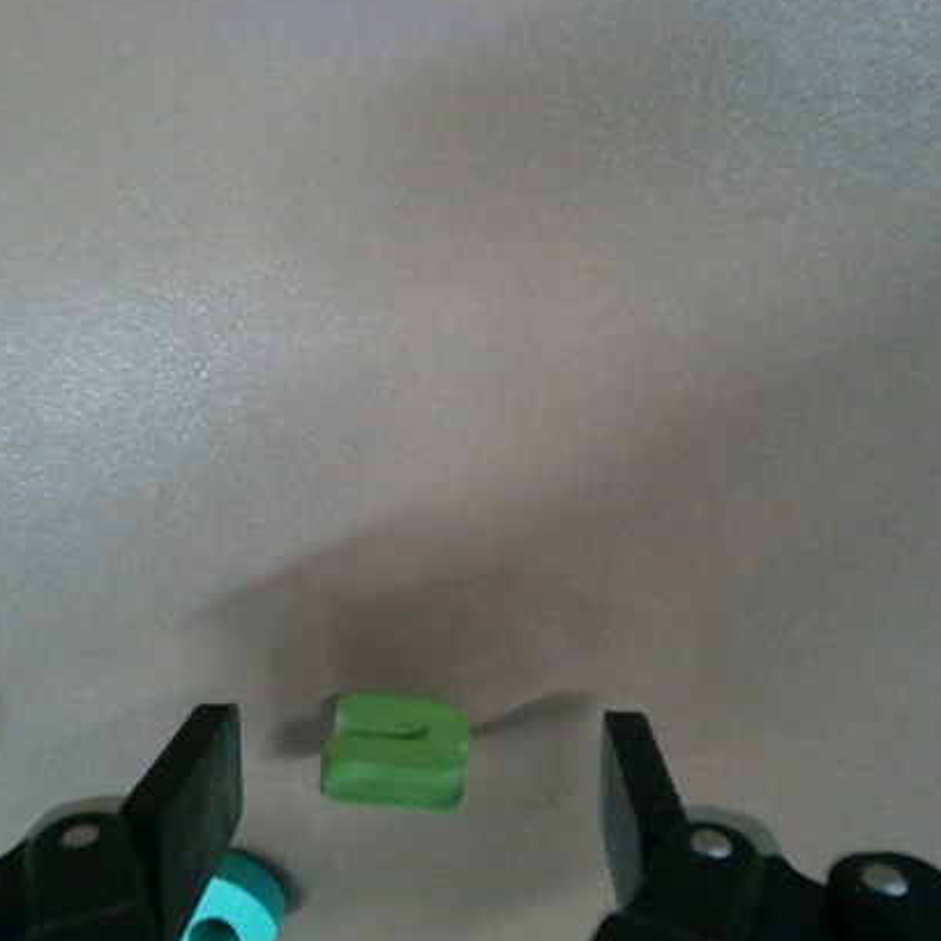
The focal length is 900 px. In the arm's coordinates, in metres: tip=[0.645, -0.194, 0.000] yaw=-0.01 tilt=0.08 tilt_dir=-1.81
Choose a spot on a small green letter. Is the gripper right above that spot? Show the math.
Small green letter: at (395, 750)
Going straight down, the gripper lands at: (419, 774)
Gap right in the picture ≈ -0.003 m
Gap up in the picture ≈ 0.010 m
Picture right, in the arm's axes = (cos(yaw), sin(yaw)) = (cos(-0.01), sin(-0.01)) = (1.000, -0.010)
Picture up, in the arm's axes = (-sin(yaw), cos(yaw)) = (0.010, 1.000)
Move = gap right × picture right + gap up × picture up = -0.003 × (1.000, -0.010) + 0.010 × (0.010, 1.000) = (-0.003, 0.010) m
New position = tip + move = (0.645, -0.194) + (-0.003, 0.010) = (0.642, -0.184) m
Distance to move = √((-0.003)² + 0.010²) = 0.010 m
Lined up (within 0.02 m)? 0.010 < 0.02, so yes
